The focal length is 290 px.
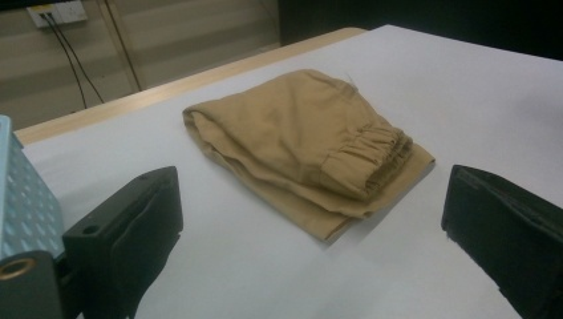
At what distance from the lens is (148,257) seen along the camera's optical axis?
73mm

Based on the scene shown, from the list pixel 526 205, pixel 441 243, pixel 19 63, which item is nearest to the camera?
pixel 526 205

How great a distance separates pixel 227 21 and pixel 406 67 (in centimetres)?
131.2

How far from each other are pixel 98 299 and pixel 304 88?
314 millimetres

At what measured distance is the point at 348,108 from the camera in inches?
11.80

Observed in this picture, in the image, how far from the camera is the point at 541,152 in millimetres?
275

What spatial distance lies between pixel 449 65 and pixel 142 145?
0.442m

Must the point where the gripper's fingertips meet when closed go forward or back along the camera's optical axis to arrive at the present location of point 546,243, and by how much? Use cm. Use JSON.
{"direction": "back", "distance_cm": 5.4}

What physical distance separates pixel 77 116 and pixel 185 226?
0.310 metres

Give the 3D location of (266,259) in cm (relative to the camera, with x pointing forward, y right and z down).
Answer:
(20.1, -1.1, 7.0)

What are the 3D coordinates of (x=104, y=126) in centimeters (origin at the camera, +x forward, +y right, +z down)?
(34.3, -21.3, -3.9)

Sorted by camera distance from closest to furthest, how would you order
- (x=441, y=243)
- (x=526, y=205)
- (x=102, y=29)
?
(x=526, y=205) → (x=441, y=243) → (x=102, y=29)

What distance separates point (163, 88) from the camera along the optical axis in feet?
1.529

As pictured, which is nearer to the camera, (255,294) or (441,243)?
(255,294)

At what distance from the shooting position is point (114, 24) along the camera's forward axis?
3.967 feet

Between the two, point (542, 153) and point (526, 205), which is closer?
point (526, 205)

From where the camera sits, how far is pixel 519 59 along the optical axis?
1.446ft

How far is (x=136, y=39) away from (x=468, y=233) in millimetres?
1504

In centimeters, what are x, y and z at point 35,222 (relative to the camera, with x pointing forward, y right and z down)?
(17.5, -15.1, 3.9)

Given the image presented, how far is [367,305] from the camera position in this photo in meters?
0.175

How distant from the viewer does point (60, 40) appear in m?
1.099

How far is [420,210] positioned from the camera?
0.748ft

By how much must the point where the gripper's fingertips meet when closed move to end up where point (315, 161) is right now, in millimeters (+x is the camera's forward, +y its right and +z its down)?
(115, 17, -6)

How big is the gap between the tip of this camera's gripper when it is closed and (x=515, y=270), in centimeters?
6.8

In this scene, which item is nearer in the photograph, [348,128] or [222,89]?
[348,128]

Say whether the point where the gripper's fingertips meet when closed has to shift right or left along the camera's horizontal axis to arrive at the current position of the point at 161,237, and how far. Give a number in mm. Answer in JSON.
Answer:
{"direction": "left", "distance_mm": 43}

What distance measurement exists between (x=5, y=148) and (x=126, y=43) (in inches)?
51.76
